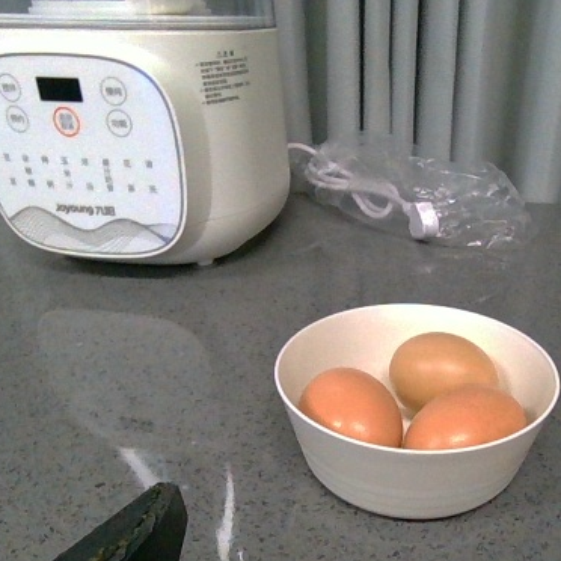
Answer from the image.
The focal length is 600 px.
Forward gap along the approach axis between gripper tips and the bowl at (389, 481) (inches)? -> 3.6 inches
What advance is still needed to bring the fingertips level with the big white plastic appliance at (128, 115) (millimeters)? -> 325 millimeters
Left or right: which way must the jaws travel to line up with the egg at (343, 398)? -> Left
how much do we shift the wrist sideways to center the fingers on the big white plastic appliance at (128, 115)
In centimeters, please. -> Left by 15.9 centimeters
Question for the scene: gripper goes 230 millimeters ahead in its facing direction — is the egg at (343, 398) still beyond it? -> Nope
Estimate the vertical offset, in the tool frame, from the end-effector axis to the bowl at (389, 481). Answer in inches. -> Down by 3.0 inches
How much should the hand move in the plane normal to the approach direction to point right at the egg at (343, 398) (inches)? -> Left by 0.7 inches; down by 2.4 inches
